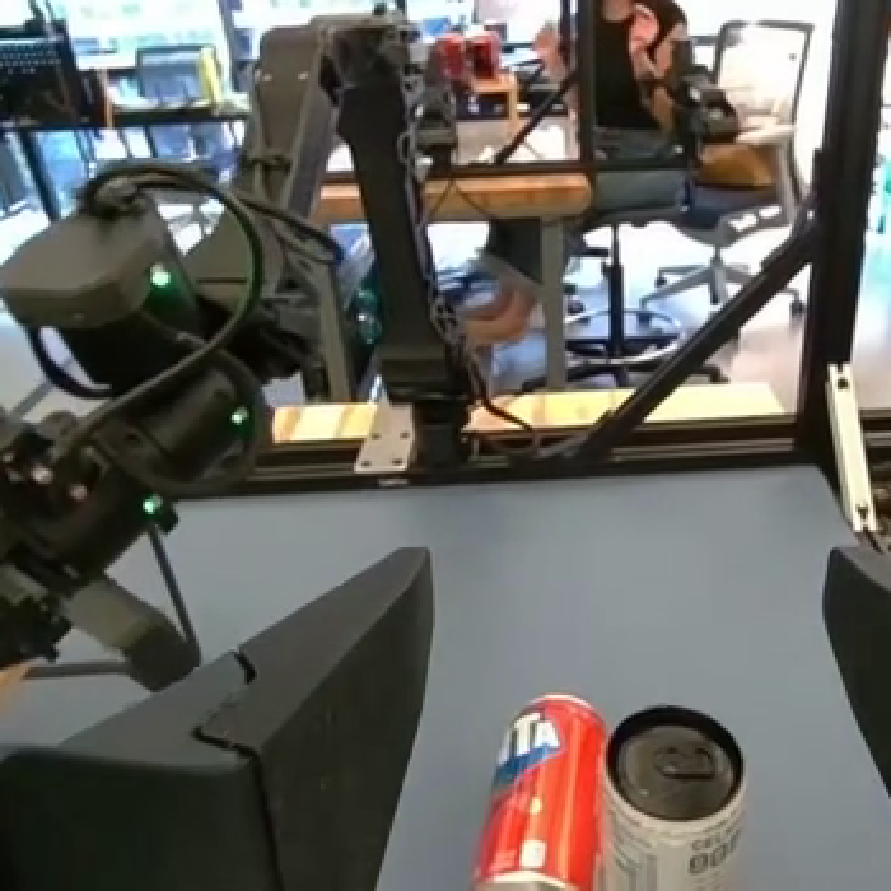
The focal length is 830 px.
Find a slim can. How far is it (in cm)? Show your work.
Location: (673, 775)
Edge pixels: (603, 797), (741, 800)
Size in the image = √((741 − 603)² + (800 − 797)²) = 138 px
Real size ≈ 5.1 cm
Distance = focal length × real size ÷ size in the image = 830 × 5.1 ÷ 138 = 30.7 cm
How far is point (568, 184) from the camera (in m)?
1.763
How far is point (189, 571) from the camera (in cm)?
66.8
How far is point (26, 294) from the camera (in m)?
0.321
